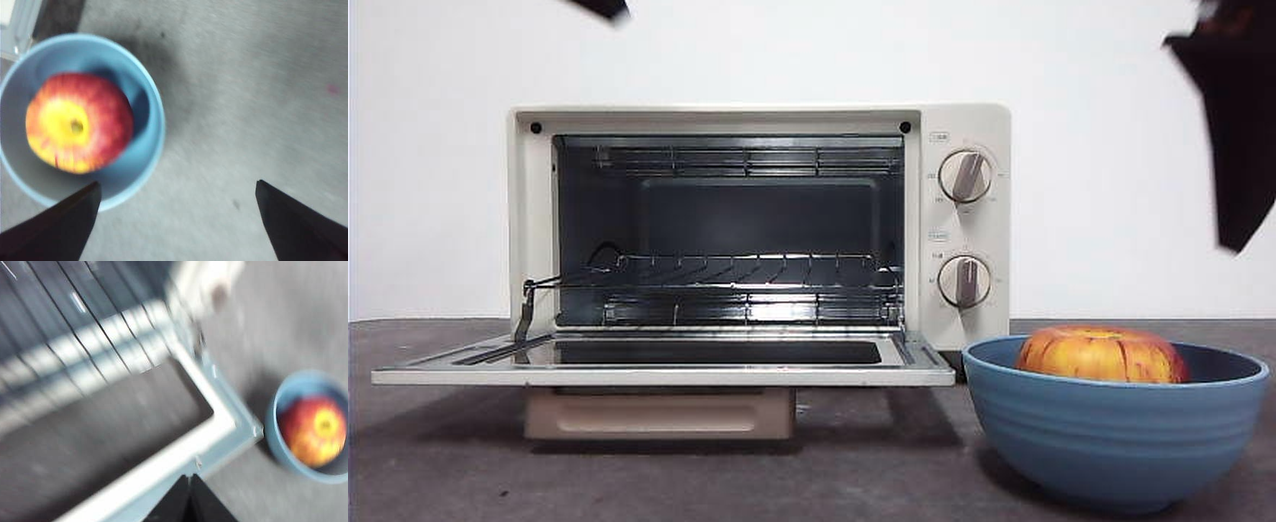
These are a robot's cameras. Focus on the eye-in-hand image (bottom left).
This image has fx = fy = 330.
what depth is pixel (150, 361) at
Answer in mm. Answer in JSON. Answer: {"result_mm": 398}
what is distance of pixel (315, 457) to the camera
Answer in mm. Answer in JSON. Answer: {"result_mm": 350}
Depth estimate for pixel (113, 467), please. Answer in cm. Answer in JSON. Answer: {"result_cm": 33.7}
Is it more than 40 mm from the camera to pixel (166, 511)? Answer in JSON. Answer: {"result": true}
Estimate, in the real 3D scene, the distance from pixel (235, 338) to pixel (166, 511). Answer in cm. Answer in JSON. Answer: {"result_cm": 38.6}
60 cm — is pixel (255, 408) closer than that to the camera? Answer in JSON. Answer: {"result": true}
